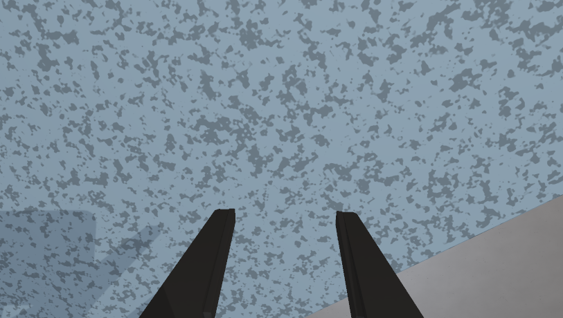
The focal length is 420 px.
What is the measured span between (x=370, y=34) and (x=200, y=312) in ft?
0.362

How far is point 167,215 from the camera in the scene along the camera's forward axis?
0.600 ft

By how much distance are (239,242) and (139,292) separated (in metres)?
0.060

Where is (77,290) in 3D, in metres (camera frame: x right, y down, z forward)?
(-0.100, 0.064, 0.205)

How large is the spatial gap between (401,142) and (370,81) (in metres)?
0.027

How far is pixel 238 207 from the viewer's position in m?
0.178

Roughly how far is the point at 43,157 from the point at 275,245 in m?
0.105

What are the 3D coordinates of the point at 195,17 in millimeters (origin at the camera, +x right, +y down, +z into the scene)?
(-30, -50, 147)

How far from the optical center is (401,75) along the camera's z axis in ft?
0.493

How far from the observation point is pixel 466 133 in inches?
6.19

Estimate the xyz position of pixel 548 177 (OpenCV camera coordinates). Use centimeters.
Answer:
(10.3, 0.7, 16.2)

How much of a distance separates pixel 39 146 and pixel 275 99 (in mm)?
101

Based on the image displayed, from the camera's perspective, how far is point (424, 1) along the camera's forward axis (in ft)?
0.458

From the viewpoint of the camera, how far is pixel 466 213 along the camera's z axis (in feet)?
0.562

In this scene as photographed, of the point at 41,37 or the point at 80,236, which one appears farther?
the point at 80,236

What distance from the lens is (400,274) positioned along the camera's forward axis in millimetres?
1058

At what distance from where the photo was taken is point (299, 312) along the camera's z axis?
0.200 metres

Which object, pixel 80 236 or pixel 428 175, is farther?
pixel 80 236

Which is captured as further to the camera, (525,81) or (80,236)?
(80,236)

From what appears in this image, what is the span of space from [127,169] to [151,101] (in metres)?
0.033

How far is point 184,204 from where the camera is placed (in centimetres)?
18.0
